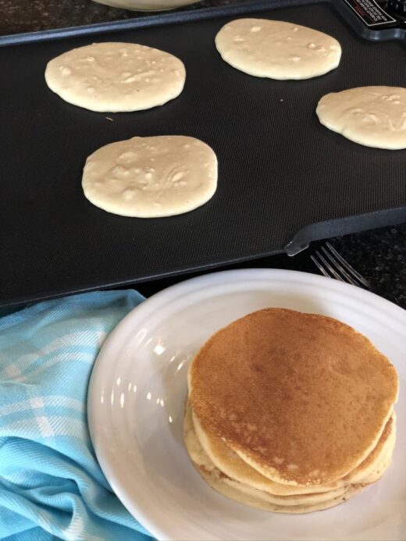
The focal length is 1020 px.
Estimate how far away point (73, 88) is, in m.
0.915
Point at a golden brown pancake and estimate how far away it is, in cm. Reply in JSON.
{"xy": [293, 394], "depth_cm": 64.0}
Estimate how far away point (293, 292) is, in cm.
73.7
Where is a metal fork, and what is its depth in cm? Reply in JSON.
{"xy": [337, 267], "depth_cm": 78.6}
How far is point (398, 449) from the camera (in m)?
0.665
